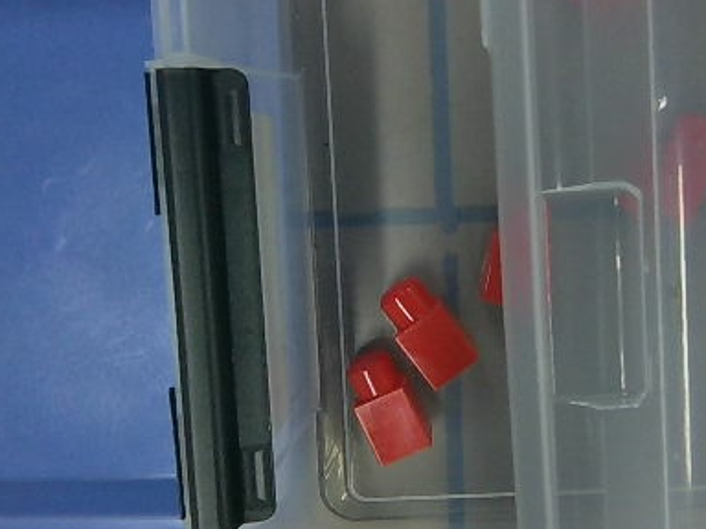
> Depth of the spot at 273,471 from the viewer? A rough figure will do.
about 331 mm
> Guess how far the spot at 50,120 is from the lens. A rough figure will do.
about 486 mm
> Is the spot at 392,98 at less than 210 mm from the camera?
no
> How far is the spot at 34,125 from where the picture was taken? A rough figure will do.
about 487 mm
